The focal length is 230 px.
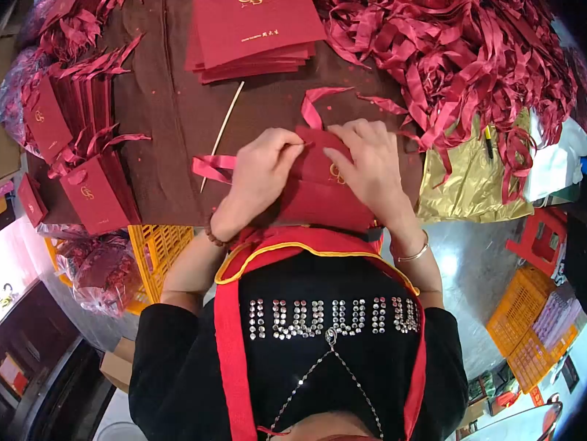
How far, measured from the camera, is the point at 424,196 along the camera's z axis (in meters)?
0.355

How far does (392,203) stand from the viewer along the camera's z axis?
0.241 m

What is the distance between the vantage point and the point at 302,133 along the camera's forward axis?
291 millimetres

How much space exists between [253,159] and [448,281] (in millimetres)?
1477

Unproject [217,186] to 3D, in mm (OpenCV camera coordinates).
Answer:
(-117, -53, 330)

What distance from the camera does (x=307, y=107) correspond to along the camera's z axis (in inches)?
11.01

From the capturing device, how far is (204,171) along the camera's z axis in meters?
0.290

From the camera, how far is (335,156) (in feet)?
0.900

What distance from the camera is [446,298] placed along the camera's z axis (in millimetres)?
1224

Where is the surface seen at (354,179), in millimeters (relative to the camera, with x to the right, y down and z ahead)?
(72, -48, 256)

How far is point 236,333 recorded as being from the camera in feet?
0.506

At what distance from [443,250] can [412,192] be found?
3.199ft

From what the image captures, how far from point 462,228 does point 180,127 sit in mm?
1306

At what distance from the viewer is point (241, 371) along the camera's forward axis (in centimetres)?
13.6

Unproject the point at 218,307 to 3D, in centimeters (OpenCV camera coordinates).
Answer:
(-6.2, 7.3, 17.4)
